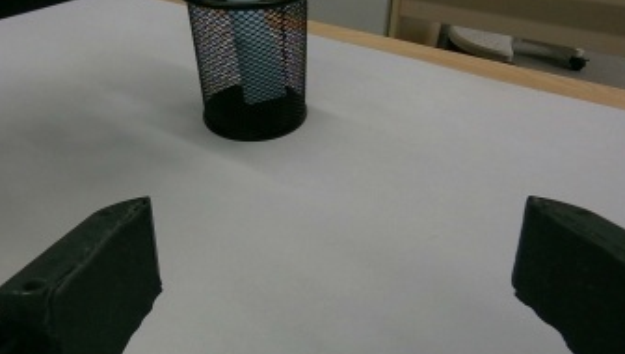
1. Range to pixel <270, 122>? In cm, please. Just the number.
29.3
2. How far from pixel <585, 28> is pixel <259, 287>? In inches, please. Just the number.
54.7
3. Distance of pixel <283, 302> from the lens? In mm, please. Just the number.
191
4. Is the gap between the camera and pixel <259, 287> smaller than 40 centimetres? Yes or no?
yes
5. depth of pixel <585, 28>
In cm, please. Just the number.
120.7
